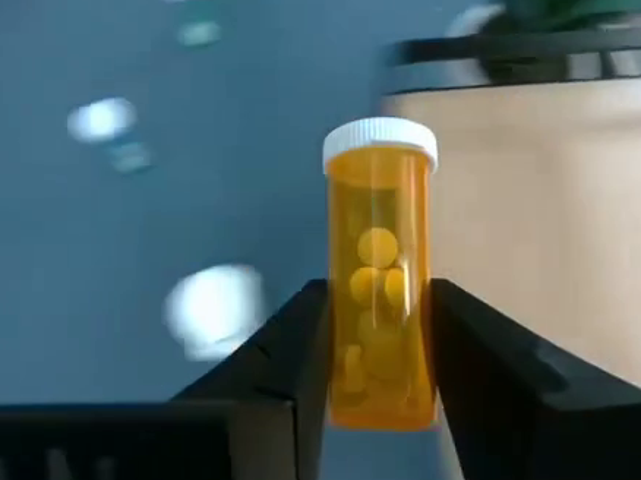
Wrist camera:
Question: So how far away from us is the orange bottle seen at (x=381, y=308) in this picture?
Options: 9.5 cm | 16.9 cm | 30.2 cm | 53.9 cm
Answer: 9.5 cm

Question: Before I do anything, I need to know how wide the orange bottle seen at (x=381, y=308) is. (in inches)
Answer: 0.8 in

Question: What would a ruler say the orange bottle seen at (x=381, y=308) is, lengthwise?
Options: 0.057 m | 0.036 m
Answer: 0.057 m

